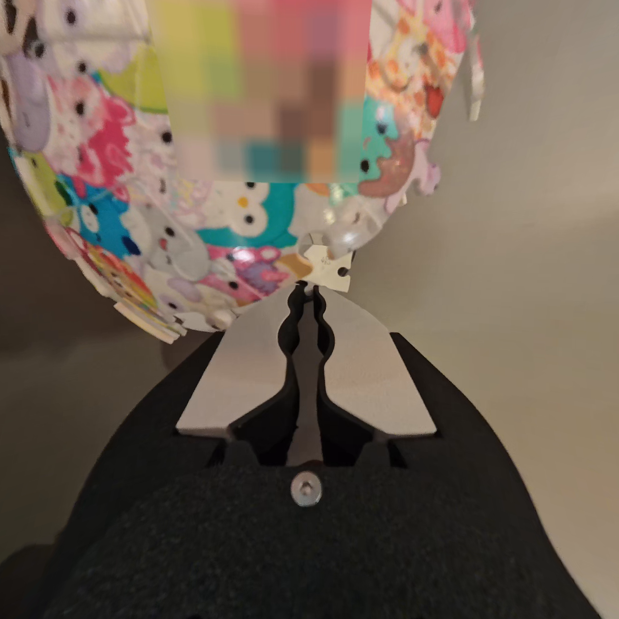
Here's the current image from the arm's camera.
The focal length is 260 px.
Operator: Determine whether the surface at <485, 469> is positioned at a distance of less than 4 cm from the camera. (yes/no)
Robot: No
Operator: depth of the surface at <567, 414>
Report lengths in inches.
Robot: 7 in
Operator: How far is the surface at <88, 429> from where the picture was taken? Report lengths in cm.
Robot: 16 cm
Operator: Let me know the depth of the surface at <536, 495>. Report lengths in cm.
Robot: 17 cm
